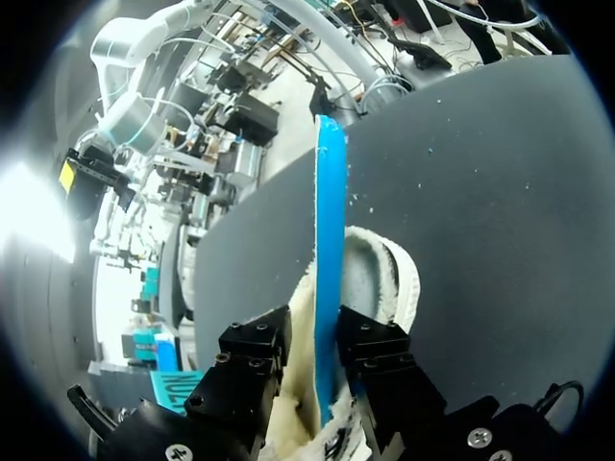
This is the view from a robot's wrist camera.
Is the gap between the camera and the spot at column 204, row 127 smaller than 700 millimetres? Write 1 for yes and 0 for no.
0
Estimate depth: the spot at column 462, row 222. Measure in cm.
12.1 centimetres or so.
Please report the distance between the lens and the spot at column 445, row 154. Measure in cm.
The depth is 13.5 centimetres.
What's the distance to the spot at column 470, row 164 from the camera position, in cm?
Looks like 11.9 centimetres.
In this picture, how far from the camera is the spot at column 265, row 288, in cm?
Roughly 26.3 centimetres.
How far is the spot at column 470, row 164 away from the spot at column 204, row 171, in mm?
That's roughly 2270 millimetres.
